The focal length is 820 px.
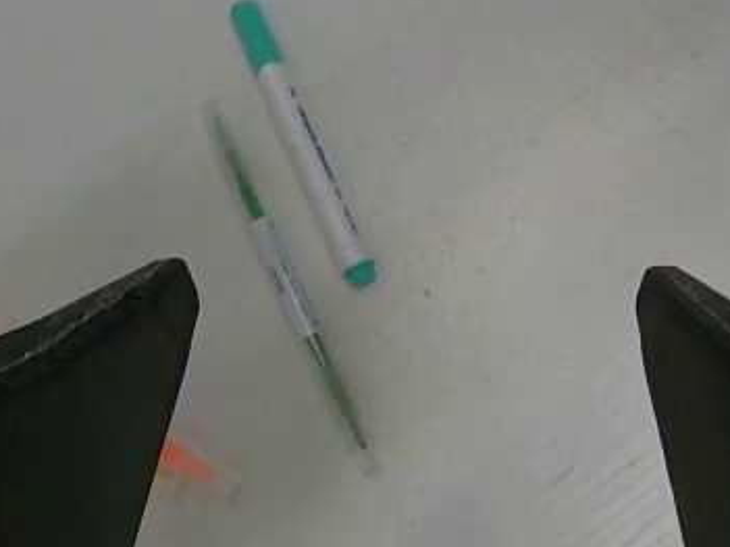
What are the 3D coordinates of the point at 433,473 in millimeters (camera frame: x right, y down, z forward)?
(26, 72, 304)

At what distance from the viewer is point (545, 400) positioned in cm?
30.2

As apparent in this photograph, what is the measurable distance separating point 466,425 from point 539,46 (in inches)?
5.90

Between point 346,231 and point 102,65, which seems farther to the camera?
point 102,65

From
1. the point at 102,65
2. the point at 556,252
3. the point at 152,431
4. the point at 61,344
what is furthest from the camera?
the point at 102,65

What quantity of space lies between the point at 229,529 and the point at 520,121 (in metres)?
0.187

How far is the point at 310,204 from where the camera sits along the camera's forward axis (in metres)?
0.318

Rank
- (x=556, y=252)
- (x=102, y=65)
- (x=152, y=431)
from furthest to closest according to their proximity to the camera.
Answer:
(x=102, y=65)
(x=556, y=252)
(x=152, y=431)

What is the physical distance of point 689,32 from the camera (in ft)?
1.016

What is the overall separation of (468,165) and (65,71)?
6.62 inches

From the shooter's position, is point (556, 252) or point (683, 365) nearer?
point (683, 365)

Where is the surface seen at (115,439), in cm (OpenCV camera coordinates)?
(-3.6, 2.4, 12.4)

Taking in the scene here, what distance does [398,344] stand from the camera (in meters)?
0.310

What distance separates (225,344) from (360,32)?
13.3 centimetres

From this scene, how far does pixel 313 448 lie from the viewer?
31.0cm

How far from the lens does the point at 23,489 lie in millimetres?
100

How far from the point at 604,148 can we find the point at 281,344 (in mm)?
145

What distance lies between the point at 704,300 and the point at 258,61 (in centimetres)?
24.1

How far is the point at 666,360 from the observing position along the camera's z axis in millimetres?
131

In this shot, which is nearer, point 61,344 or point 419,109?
point 61,344

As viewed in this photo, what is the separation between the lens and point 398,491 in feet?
1.001

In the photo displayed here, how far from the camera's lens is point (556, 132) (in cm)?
31.2

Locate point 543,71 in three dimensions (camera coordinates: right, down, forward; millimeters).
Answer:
(71, -80, 315)
